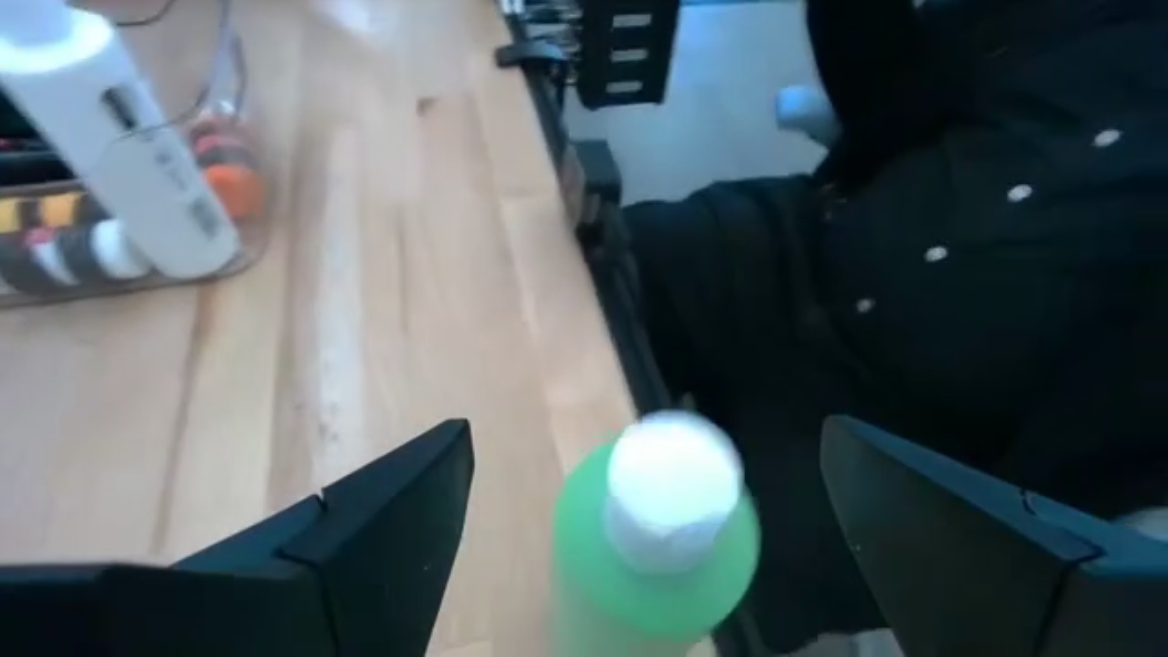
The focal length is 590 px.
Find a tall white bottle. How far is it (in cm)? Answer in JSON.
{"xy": [75, 84], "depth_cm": 24.8}
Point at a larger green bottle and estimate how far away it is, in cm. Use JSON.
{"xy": [654, 510], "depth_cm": 13.7}
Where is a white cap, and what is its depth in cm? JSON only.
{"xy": [39, 30], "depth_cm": 23.9}
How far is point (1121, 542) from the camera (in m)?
0.061
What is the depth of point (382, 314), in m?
0.348
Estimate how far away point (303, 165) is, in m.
0.425
